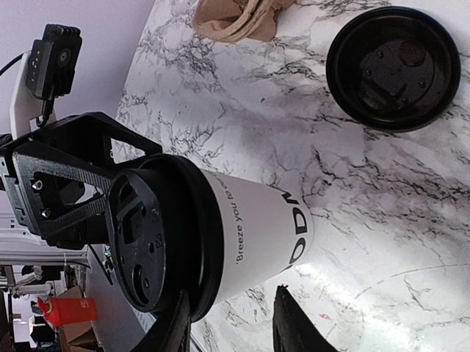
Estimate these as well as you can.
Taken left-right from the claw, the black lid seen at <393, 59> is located 0.112 m to the right.
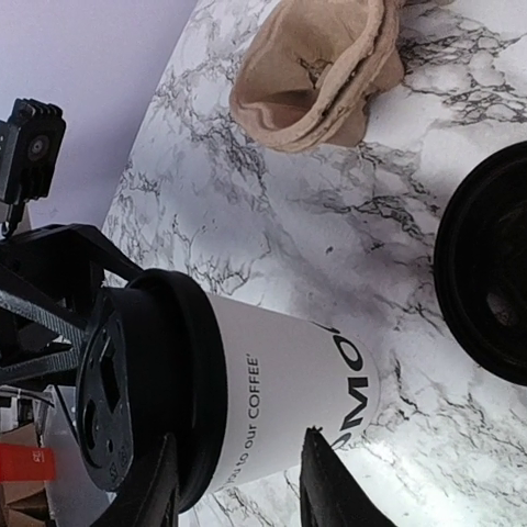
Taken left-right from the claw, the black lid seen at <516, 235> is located 0.112 m to the right.
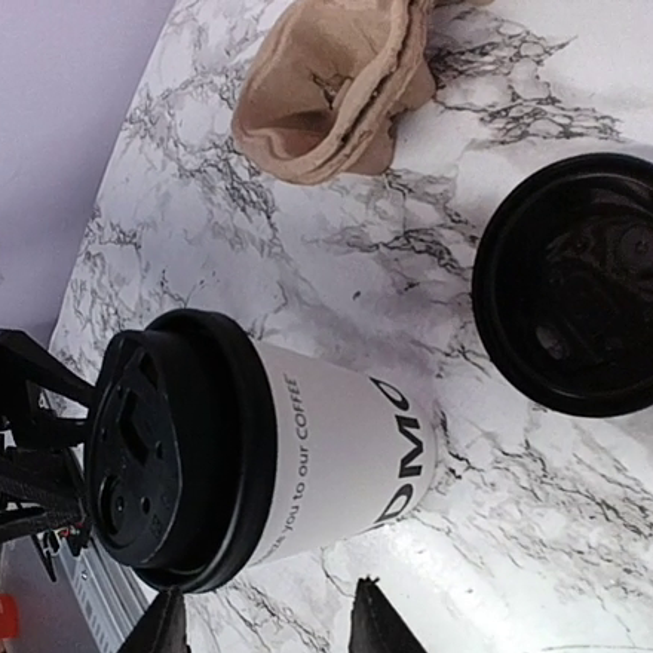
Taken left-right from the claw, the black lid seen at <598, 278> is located 0.118 m to the right.
